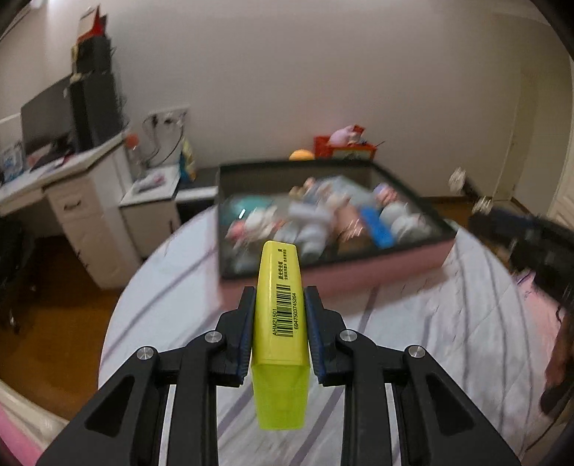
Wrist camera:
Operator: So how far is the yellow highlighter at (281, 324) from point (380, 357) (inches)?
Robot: 2 in.
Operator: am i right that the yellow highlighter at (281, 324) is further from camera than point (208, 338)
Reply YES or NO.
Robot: YES.
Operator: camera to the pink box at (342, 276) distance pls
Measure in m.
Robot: 0.20 m.
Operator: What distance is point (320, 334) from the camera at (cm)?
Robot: 8 cm.
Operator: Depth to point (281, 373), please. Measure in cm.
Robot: 8 cm.
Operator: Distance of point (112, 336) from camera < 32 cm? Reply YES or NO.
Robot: YES.
